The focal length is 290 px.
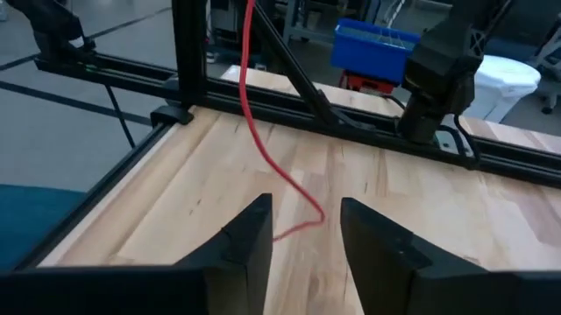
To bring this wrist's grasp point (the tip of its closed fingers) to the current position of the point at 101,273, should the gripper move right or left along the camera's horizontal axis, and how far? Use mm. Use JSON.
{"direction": "left", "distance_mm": 33}

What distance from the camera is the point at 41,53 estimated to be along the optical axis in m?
0.459

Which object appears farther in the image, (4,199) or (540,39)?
(540,39)

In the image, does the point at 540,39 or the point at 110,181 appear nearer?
the point at 110,181

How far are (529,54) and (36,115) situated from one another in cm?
328.2

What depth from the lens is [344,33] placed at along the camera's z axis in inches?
65.86

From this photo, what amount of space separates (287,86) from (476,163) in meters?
0.344

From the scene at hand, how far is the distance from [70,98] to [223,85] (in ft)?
5.666

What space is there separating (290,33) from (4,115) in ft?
6.008

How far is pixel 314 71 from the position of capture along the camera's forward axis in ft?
7.936

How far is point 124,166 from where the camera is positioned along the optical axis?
1.108ft

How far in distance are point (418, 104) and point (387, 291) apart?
388 mm

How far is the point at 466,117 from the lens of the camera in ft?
1.859

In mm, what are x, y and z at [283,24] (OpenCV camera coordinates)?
(15, -1086, 2280)

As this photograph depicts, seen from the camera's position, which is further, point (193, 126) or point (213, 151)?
point (193, 126)

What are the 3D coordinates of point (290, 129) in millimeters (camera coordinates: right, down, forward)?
(14, -46, 443)

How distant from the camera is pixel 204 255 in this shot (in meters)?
0.061

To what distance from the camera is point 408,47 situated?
64.19 inches

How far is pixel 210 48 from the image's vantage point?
229.0 cm

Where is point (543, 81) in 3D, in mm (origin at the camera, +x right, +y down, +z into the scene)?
(2551, -757, 2743)

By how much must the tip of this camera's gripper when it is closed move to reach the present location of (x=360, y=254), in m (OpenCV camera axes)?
(0.013, 0.010, -0.026)

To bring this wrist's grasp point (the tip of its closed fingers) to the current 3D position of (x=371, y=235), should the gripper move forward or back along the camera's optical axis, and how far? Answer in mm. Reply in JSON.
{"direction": "back", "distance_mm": 33}

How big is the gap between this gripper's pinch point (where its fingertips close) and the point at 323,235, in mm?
202

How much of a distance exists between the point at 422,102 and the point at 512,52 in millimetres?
2393

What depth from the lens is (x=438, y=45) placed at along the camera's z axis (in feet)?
1.146

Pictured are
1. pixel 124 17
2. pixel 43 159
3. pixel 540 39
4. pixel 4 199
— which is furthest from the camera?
pixel 124 17

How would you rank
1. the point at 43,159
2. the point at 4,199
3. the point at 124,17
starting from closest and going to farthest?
the point at 4,199 → the point at 43,159 → the point at 124,17
